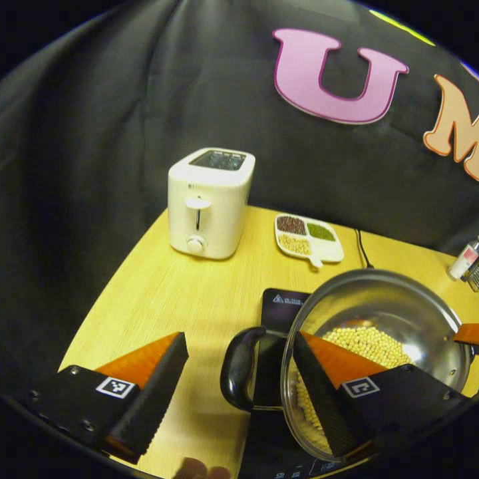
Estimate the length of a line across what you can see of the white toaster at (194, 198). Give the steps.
Actual span ≈ 11.7 cm
Edge pixels: (167, 194), (245, 208)
Span in pixels = √((245 − 167)² + (208 − 194)²) = 79 px
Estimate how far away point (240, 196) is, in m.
0.292
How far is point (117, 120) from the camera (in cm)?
32.9
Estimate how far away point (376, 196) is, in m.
0.463
